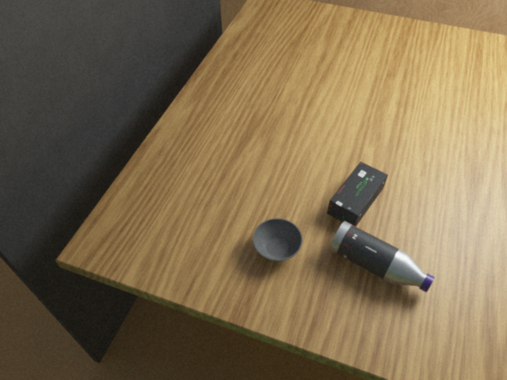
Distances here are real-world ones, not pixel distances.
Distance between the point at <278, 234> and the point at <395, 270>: 221 mm
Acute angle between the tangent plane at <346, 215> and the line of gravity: 0°
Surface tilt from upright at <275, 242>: 89°
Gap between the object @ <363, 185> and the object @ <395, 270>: 20 mm
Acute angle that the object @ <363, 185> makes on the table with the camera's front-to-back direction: 37°
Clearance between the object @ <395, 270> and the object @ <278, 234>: 50 mm
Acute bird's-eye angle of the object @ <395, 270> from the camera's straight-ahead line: 55°
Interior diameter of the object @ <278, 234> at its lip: 86 mm
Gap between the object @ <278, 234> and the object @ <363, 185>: 82 mm
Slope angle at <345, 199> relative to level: 0°
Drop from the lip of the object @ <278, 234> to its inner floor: 30 mm
